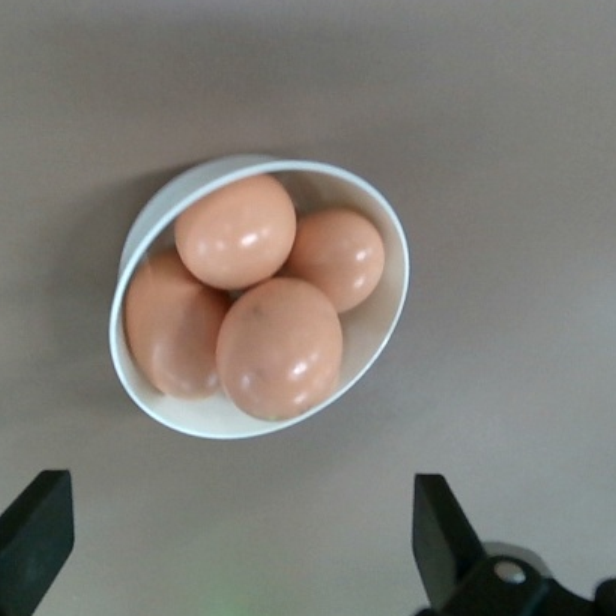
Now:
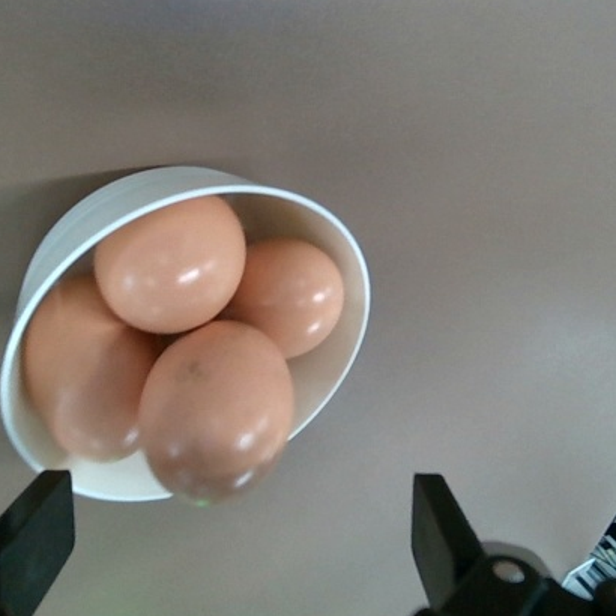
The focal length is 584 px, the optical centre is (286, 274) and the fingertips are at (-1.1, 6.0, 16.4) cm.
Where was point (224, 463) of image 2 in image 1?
[284, 385]
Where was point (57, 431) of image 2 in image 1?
[155, 376]
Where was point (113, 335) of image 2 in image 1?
[193, 295]
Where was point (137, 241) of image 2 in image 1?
[206, 214]
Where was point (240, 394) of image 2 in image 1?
[294, 328]
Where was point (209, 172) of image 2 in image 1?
[263, 156]
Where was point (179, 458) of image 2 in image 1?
[249, 383]
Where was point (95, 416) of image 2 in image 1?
[183, 362]
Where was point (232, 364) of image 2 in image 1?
[287, 306]
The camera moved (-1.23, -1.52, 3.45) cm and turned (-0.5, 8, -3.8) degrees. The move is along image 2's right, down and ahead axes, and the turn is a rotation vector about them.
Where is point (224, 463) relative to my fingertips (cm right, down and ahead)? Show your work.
Same point in image 1: (284, 385)
Lens distortion: small
Corrected for the turn = (284, 385) rotated by (0.5, -8, 3.8) degrees = (195, 378)
Disparity in y = 378 - 463 = -85 px
Pixels from centre = 378 - 274 = 104 px
Depth = (focal length · move down - pixels from centre · move ahead) / disparity = (584 · (-1.52) - 104 · 3.45) / (-85) = (-887.68 - 358.8) / (-85) = -1246.48 / (-85) = 14.7 cm
Right of the camera = (x - centre x) · depth / focal length = (224 - 286) · 14.7 / 584 = -1.6 cm
Down from the camera = (y - centre y) · depth / focal length = (463 - 274) · 14.7 / 584 = 4.8 cm
Offset = (right, down, depth) - fingertips = (-1.6, 4.8, 14.7) - (-1.1, 6.0, 16.4) = (-0.5, -1.2, -1.7) cm
Between the fingers? maybe
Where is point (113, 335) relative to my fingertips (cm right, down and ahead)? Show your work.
Same point in image 1: (193, 295)
Lens distortion: small
Corrected for the turn = (193, 295) rotated by (0.5, -8, 3.8) degrees = (106, 281)
Disparity in y = 281 - 335 = -54 px
Pixels from centre = 281 - 274 = 7 px
Depth = (focal length · move down - pixels from centre · move ahead) / disparity = (584 · (-1.52) - 7 · 3.45) / (-54) = (-887.68 - 24.15) / (-54) = -911.83 / (-54) = 16.9 cm
Right of the camera = (x - centre x) · depth / focal length = (113 - 286) · 16.9 / 584 = -5.0 cm
Down from the camera = (y - centre y) · depth / focal length = (335 - 274) · 16.9 / 584 = 1.8 cm
Offset = (right, down, depth) - fingertips = (-5.0, 1.8, 16.9) - (-1.1, 6.0, 16.4) = (-3.9, -4.2, 0.5) cm
Between the fingers? no
